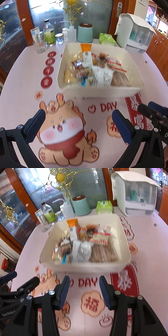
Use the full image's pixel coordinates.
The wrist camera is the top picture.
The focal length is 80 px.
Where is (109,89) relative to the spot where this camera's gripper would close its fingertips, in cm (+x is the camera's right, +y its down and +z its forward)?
(8.7, -2.7, 9.7)

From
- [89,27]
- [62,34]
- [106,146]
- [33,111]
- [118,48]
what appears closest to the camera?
[106,146]

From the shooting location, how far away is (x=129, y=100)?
0.298m

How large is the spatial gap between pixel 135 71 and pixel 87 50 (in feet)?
0.765

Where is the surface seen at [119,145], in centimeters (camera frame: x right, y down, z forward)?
(13.3, 21.2, 19.8)

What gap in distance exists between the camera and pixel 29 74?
0.335m

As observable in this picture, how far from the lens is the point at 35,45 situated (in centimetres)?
42.9

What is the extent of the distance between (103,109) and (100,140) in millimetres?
110

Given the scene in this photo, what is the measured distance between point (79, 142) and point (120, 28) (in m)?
0.704

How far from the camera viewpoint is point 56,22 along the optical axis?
424 mm

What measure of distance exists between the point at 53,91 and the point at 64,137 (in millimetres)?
176

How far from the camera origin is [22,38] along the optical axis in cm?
117.6

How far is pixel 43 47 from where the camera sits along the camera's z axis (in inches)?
17.53

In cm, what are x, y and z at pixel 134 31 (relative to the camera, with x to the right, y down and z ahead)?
(36.9, -37.5, 39.2)

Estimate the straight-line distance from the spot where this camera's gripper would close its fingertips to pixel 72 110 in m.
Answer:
0.146

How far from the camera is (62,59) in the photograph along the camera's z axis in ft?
0.917

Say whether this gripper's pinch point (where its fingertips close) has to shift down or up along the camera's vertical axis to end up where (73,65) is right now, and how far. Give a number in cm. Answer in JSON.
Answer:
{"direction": "up", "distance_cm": 11.5}

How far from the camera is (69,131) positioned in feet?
0.730

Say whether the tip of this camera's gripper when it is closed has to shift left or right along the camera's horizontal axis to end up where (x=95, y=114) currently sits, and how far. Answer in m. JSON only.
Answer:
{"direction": "right", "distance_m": 0.050}

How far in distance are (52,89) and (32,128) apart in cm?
25.1

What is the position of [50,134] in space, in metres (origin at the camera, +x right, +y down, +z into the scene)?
(-0.109, 0.166, 0.208)

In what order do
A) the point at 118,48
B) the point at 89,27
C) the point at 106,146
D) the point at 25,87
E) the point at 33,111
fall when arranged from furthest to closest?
the point at 89,27 > the point at 118,48 > the point at 25,87 > the point at 33,111 > the point at 106,146

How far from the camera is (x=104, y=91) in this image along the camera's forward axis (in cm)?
24.2

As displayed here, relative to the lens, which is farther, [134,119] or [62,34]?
[62,34]

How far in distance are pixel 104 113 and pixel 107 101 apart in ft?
0.157

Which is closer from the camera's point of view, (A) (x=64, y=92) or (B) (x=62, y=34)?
(A) (x=64, y=92)

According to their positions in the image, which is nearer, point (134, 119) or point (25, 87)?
point (134, 119)
